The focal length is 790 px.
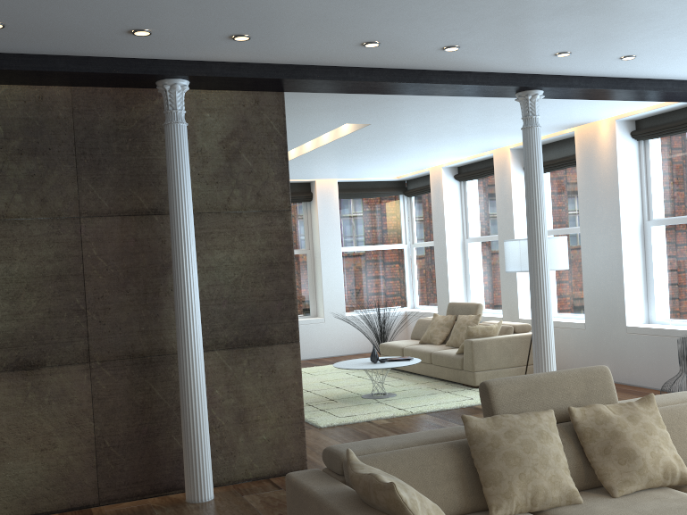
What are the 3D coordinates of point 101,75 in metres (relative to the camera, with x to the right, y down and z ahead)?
(-1.57, -1.18, 5.16)

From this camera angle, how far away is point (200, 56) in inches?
207

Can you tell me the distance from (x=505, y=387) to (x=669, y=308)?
5.59m

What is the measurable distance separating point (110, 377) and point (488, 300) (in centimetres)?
770

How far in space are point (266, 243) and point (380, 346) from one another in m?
5.89

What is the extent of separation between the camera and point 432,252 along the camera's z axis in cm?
1365

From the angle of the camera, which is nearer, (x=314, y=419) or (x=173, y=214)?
(x=173, y=214)

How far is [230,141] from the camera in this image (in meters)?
5.86

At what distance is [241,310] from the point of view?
585cm

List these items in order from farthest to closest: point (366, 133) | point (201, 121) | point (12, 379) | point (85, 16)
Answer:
1. point (366, 133)
2. point (201, 121)
3. point (12, 379)
4. point (85, 16)

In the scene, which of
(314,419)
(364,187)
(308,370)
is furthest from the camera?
(364,187)

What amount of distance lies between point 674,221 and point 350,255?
6310 mm

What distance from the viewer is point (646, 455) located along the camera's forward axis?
12.5 feet

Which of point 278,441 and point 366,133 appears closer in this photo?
point 278,441

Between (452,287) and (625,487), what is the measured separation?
29.1ft

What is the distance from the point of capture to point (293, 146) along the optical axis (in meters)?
9.45

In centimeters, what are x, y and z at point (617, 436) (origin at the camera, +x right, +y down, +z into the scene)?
(135, 88, 389)

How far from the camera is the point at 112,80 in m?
5.32

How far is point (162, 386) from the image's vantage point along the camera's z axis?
5.60m

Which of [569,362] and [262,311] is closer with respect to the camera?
[262,311]

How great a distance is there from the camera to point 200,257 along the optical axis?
226 inches

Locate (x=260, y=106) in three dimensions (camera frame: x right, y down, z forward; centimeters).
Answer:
(-62, -113, 596)

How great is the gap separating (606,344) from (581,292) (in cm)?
104
